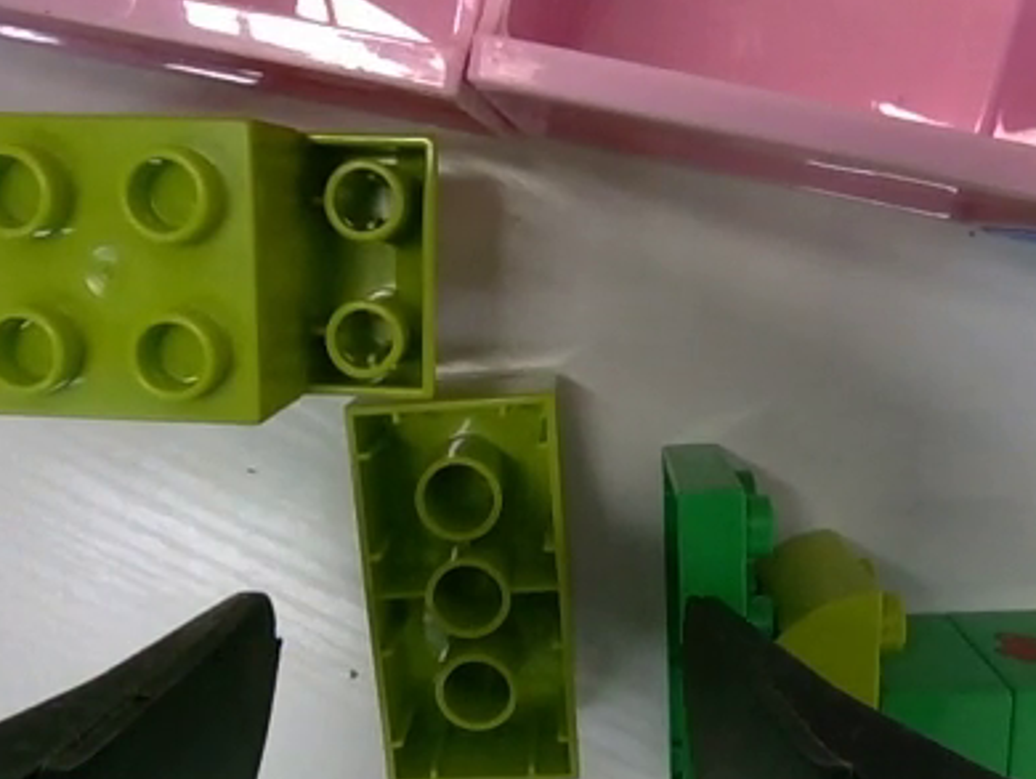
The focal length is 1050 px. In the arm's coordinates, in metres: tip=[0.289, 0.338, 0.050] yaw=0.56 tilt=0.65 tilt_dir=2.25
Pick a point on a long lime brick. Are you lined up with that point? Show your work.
Long lime brick: pixel (471, 588)
Going straight down, the gripper lands at: (485, 593)
Error right in the image ≈ -0.003 m
Error up in the image ≈ -0.001 m
Image right, in the arm's axes = (cos(yaw), sin(yaw)) = (cos(0.56), sin(0.56)) = (0.847, 0.531)
Image up, in the arm's axes = (-sin(yaw), cos(yaw)) = (-0.531, 0.847)
Move = error right × image right + error up × image up = -0.003 × (0.847, 0.531) + (-0.001) × (-0.531, 0.847) = (-0.002, -0.002) m
Goal = tip + move = (0.289, 0.338) + (-0.002, -0.002) = (0.287, 0.336) m
Distance to move = √((-0.002)² + (-0.002)²) = 0.003 m
Lined up (within 0.02 m)? 0.003 < 0.02, so yes
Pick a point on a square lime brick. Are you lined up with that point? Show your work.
Square lime brick: pixel (120, 269)
Going straight down, the gripper lands at: (485, 593)
Error right in the image ≈ -0.032 m
Error up in the image ≈ 0.049 m
Image right, in the arm's axes = (cos(yaw), sin(yaw)) = (cos(0.56), sin(0.56)) = (0.847, 0.531)
Image up, in the arm's axes = (-sin(yaw), cos(yaw)) = (-0.531, 0.847)
Move = error right × image right + error up × image up = -0.032 × (0.847, 0.531) + 0.049 × (-0.531, 0.847) = (-0.053, 0.025) m
Goal = tip + move = (0.289, 0.338) + (-0.053, 0.025) = (0.236, 0.363) m
Distance to move = √((-0.053)² + 0.025²) = 0.059 m
Lined up (within 0.02 m)? 0.059 ≥ 0.02, so no
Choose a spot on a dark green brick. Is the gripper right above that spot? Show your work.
Dark green brick: pixel (713, 538)
Going straight down, the gripper lands at: (485, 593)
Error right in the image ≈ 0.033 m
Error up in the image ≈ 0.011 m
Image right, in the arm's axes = (cos(yaw), sin(yaw)) = (cos(0.56), sin(0.56)) = (0.847, 0.531)
Image up, in the arm's axes = (-sin(yaw), cos(yaw)) = (-0.531, 0.847)
Move = error right × image right + error up × image up = 0.033 × (0.847, 0.531) + 0.011 × (-0.531, 0.847) = (0.022, 0.027) m
Goal = tip + move = (0.289, 0.338) + (0.022, 0.027) = (0.311, 0.365) m
Distance to move = √(0.022² + 0.027²) = 0.035 m
Lined up (within 0.02 m)? 0.035 ≥ 0.02, so no
